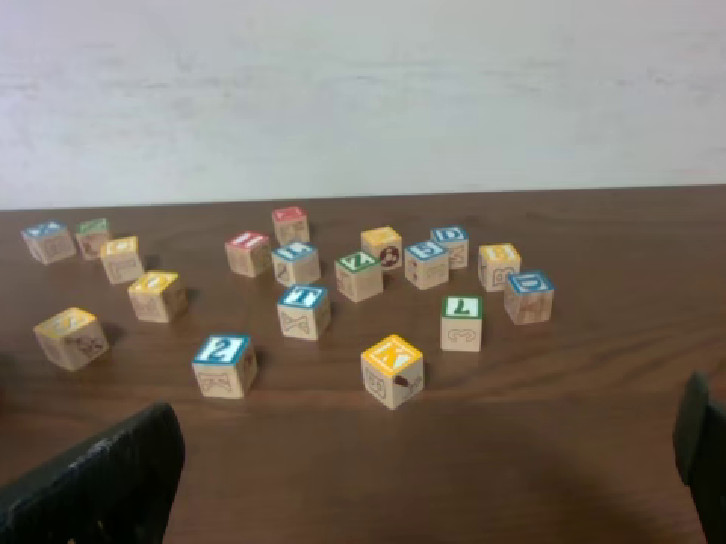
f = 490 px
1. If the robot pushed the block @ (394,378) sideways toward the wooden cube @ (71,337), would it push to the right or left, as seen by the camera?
left
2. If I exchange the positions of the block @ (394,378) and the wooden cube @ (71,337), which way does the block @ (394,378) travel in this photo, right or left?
left
